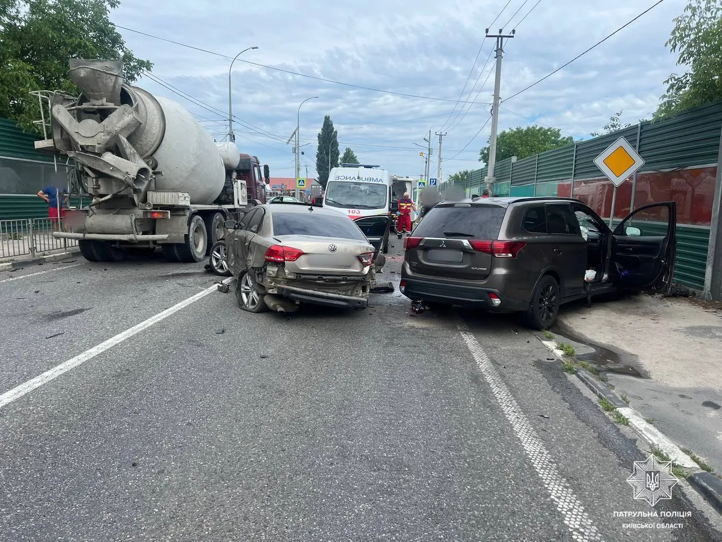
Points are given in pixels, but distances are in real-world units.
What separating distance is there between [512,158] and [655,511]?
91.7ft

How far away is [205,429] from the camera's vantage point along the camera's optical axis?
3971mm

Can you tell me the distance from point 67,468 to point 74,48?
64.4ft

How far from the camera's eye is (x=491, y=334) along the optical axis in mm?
7148

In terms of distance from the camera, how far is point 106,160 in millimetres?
10609

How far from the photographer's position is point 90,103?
1062cm

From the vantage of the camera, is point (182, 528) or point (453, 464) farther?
point (453, 464)

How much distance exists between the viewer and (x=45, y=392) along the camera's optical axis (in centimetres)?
454

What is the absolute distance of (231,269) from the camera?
29.4 ft

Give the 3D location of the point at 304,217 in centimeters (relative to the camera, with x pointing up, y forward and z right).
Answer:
(79, 793, -83)

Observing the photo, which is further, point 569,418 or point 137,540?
point 569,418

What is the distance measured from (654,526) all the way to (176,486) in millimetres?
2749

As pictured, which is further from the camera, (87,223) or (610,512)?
(87,223)

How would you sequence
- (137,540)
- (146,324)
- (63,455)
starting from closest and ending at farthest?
(137,540) → (63,455) → (146,324)

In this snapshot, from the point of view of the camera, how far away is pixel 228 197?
1634cm

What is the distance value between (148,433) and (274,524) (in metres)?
1.47

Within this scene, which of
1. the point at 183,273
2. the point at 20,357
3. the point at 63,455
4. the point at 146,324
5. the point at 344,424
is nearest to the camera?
the point at 63,455

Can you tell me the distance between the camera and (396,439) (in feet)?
12.9

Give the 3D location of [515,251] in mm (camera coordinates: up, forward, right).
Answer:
(242, 6707, 1916)

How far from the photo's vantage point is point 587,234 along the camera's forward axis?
9320 mm

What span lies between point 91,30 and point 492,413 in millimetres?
21082

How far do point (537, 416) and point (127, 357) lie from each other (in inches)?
159

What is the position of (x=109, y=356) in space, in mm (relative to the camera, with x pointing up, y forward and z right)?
(-883, 5582, -2597)
